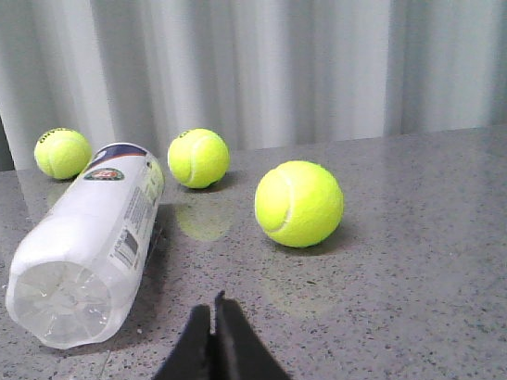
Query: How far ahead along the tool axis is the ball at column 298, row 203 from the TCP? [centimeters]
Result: 20.9 centimeters.
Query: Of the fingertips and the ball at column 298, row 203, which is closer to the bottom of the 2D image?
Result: The fingertips.
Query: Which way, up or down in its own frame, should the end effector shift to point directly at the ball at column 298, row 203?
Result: Down.
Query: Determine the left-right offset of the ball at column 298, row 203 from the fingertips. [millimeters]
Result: 61 millimeters to the right.
